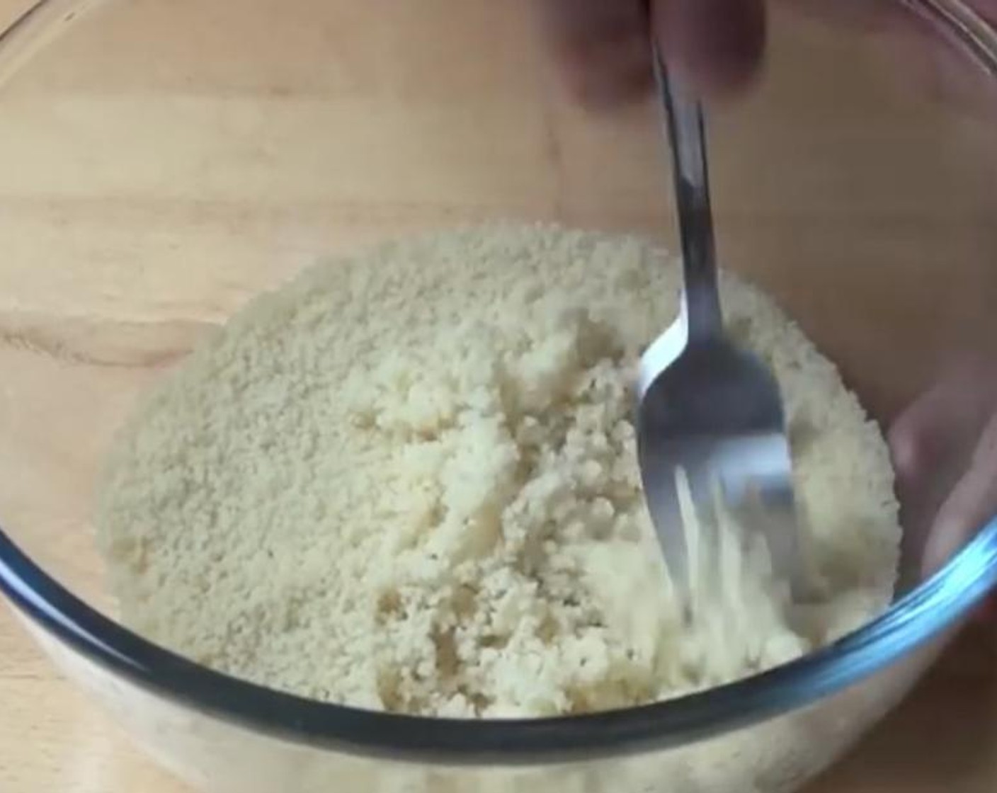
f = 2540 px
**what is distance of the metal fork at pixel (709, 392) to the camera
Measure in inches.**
18.6 inches.

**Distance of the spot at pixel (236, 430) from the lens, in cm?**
48.8 centimetres.

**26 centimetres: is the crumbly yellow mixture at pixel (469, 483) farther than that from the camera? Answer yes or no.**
Yes.

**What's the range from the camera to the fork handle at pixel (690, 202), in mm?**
471 millimetres.

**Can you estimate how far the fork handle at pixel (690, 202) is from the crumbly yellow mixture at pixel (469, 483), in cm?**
6.7 centimetres.

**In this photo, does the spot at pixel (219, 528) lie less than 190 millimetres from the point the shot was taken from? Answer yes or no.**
No.

